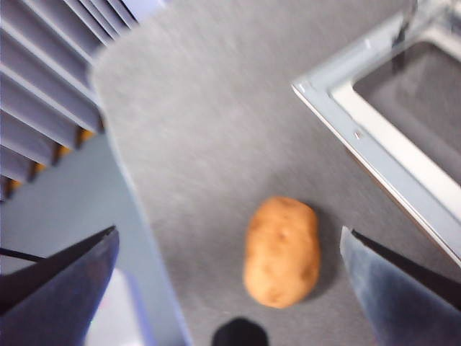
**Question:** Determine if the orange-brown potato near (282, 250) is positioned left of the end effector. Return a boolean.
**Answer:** False

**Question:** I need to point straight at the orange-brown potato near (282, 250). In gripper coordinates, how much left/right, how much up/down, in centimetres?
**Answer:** 3.7 to the right, then 7.8 down

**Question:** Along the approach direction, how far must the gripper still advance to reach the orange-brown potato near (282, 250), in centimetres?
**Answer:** 10.1

